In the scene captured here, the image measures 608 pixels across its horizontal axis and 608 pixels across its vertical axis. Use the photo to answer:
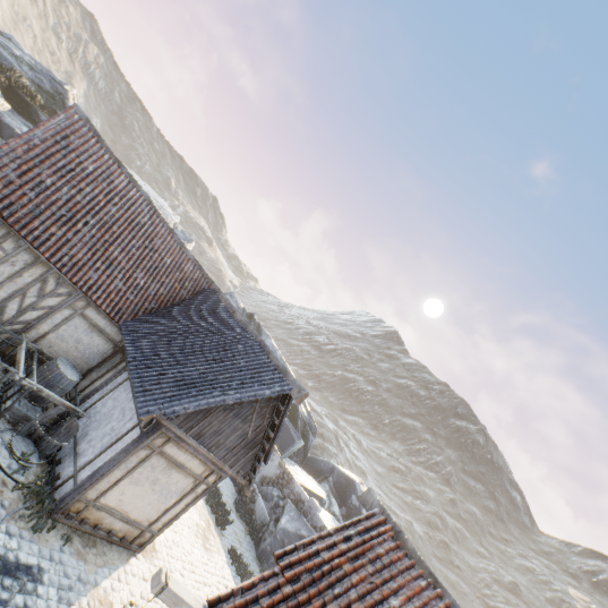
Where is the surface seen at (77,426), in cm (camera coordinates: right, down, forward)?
(-579, 309, 946)

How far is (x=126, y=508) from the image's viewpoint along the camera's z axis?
9398mm

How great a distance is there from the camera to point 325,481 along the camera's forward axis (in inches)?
1142

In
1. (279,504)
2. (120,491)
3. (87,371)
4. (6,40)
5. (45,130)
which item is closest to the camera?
(120,491)

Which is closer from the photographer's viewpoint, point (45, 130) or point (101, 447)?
point (101, 447)

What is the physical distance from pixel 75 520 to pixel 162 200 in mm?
28455

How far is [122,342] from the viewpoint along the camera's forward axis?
11.8 metres

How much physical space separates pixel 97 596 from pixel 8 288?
24.9 ft

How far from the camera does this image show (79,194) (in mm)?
10505

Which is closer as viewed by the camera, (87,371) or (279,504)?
(87,371)

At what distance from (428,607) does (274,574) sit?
2.66 m

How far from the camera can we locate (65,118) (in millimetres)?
10399

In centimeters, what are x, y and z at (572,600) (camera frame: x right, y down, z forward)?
(4720, 5190, 6728)

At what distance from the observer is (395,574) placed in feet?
22.3

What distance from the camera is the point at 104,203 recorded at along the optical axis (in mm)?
11291

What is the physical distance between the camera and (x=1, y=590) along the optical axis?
6.48 meters

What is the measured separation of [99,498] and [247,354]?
489 cm

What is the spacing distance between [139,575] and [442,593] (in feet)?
24.7

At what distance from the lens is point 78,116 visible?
35.3ft

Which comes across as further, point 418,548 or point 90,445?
point 418,548

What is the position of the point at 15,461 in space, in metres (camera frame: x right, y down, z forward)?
(-6.61, 3.57, 8.52)

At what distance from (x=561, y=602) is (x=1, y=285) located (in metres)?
90.3

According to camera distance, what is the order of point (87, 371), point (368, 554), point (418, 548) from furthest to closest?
point (418, 548)
point (87, 371)
point (368, 554)
